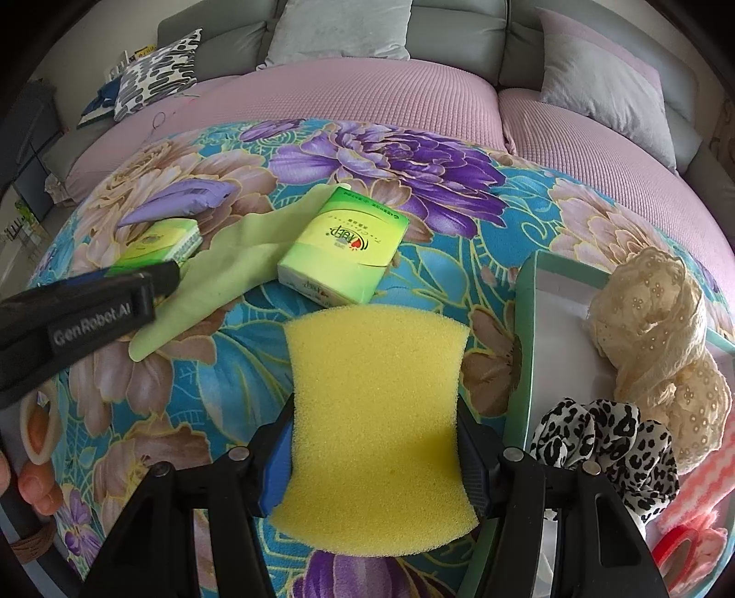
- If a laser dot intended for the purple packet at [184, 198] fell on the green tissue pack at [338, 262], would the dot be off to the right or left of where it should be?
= right
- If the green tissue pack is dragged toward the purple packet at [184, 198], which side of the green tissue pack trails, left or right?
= right
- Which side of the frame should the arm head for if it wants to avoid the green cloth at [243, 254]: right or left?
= right
